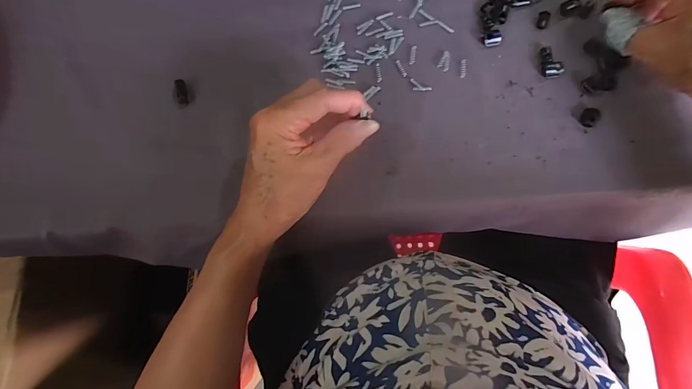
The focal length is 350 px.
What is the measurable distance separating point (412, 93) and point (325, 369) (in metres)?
0.25

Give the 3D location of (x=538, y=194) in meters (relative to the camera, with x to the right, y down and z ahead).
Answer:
(0.167, 0.000, 0.307)

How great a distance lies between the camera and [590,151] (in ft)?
0.98

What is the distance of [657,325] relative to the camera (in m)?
0.32

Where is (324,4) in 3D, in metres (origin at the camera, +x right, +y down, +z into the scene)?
(-0.020, -0.174, 0.323)

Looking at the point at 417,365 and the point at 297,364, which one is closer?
the point at 417,365

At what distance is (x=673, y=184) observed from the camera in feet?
0.98

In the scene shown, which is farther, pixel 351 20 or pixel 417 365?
pixel 351 20

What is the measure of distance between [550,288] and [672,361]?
4.15 inches

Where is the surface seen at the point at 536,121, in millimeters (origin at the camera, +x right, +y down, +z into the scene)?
(164, -63, 305)

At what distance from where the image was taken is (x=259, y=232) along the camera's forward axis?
24.8 cm

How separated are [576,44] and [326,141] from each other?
239mm

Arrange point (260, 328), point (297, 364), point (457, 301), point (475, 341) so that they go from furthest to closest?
1. point (260, 328)
2. point (297, 364)
3. point (457, 301)
4. point (475, 341)

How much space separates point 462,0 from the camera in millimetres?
315

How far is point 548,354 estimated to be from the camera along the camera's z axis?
0.27 meters

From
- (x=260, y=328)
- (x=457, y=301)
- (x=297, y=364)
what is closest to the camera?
(x=457, y=301)

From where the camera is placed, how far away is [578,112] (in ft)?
0.99

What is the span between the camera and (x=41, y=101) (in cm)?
32.6

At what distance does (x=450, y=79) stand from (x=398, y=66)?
4.7 centimetres

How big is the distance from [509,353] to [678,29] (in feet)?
0.84

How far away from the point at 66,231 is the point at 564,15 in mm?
495

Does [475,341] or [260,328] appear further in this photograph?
[260,328]

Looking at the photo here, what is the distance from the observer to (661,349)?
31.5cm
